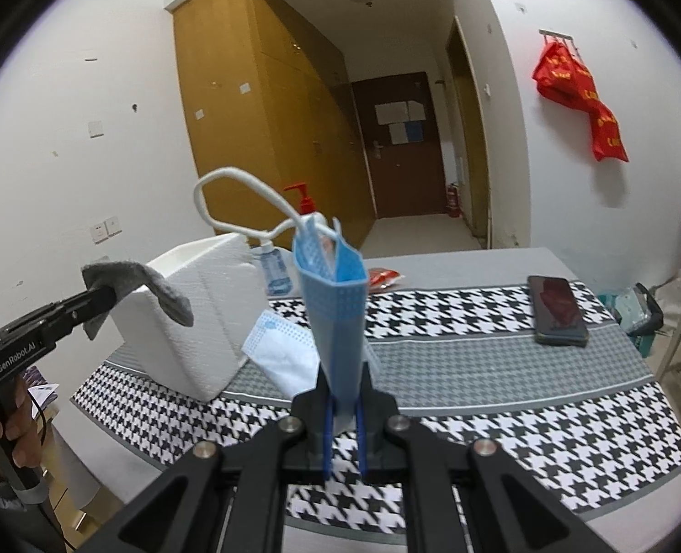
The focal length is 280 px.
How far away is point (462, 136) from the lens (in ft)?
8.01

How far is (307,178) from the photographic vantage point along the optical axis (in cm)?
182.0

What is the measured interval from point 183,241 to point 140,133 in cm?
71.9

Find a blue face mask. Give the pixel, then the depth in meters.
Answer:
[337,315], 0.070 meters

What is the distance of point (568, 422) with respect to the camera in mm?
165

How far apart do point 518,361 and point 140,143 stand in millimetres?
1760

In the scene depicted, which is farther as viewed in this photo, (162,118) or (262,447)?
(162,118)

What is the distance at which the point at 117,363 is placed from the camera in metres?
0.42

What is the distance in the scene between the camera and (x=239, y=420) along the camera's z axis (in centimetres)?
26.5

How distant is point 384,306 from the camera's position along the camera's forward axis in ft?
1.39

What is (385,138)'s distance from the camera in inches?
137.21

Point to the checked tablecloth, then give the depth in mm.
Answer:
(479, 425), 202 mm

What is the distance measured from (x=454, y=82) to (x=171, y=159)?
2526 mm

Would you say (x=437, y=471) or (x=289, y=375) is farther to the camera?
(x=289, y=375)

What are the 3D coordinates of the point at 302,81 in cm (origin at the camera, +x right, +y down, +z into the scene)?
(-29.3, -151.5, 176.7)

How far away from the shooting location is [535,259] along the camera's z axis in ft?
1.50

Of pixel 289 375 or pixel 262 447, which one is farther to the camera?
pixel 289 375

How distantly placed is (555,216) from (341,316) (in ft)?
4.79

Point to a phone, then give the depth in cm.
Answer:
(557,315), 28.4 cm

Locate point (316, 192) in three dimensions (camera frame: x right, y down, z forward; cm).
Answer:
(-17.3, -60.8, 196.8)
